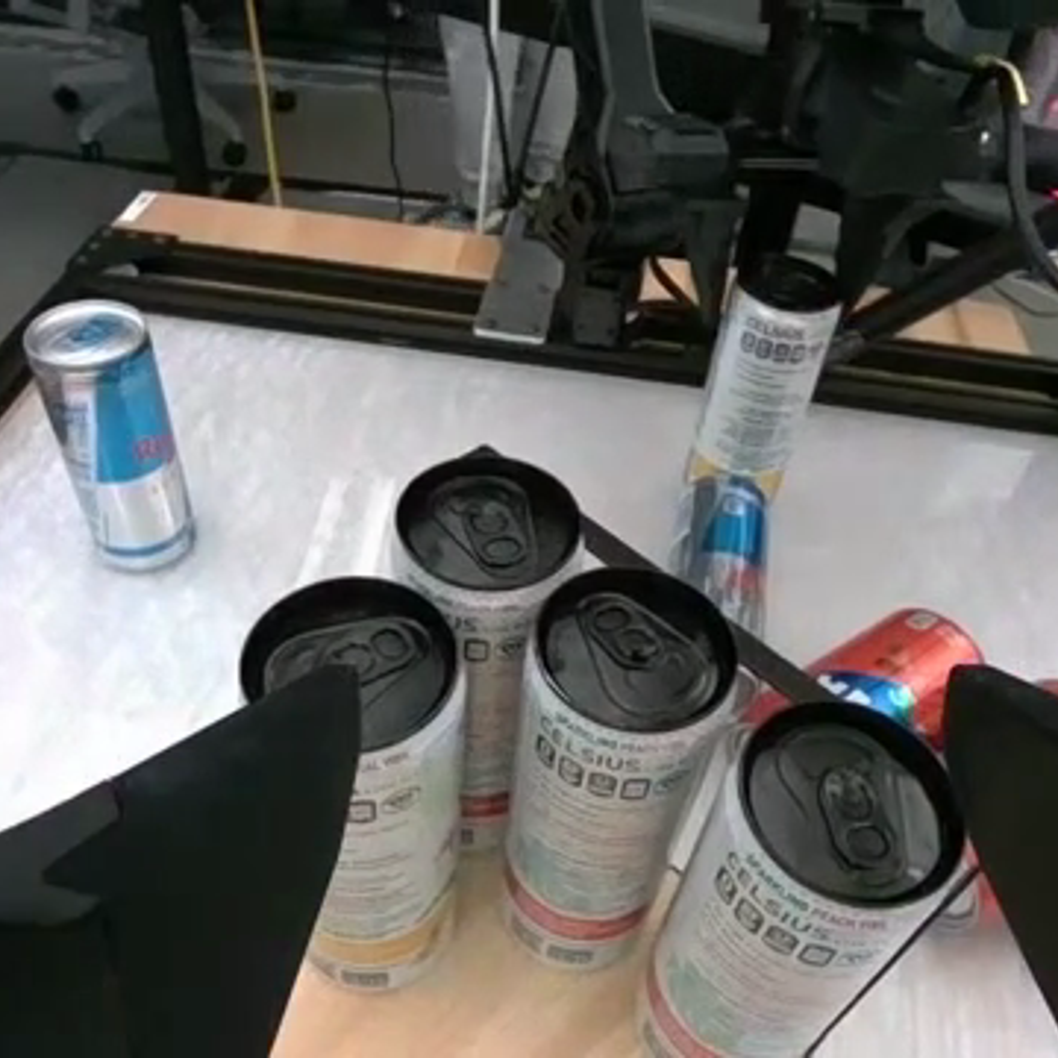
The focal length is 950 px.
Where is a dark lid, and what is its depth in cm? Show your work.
Location: (357, 621)
Opposite edges: (264, 613), (449, 698)
Apparent size = sqrt((449 - 264)^2 + (698 - 613)^2) = 204 px
Actual size ≈ 5.2 cm
Distance = focal length * actual size / apparent size = 950 * 5.2 / 204 = 24.2 cm
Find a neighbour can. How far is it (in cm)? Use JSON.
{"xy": [486, 518], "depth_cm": 27.5}
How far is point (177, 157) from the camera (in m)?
2.081
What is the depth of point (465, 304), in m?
0.694
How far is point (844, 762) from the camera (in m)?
0.230
